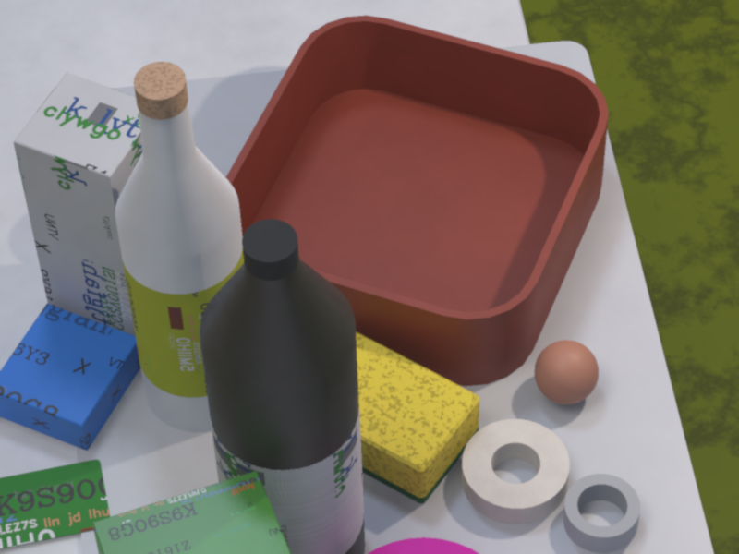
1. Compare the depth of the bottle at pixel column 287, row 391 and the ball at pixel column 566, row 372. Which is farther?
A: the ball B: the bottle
A: the ball
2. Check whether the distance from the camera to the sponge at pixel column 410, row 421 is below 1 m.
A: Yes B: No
B: No
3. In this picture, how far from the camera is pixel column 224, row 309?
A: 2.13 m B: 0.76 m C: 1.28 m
C: 1.28 m
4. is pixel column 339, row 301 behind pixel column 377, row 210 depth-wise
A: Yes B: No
B: No
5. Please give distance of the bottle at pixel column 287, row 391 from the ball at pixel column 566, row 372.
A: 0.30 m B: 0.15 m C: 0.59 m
A: 0.30 m
